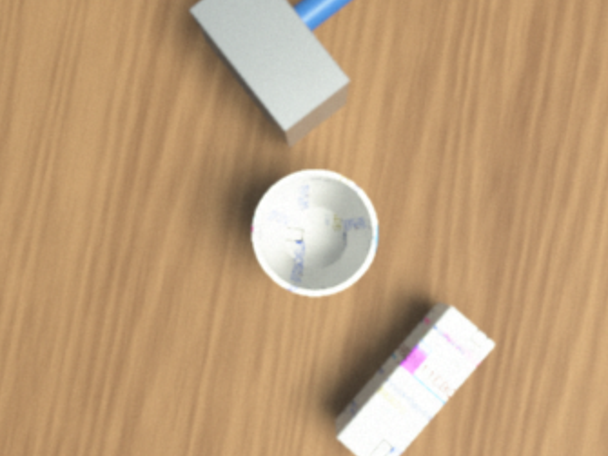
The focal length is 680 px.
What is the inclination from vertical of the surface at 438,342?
89°.

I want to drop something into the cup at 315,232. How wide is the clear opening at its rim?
1.8 inches.

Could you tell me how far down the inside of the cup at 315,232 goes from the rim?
1.9 inches.

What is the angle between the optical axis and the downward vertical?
3°.

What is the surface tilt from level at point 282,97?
0°.

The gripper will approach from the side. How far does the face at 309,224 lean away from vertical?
90°.

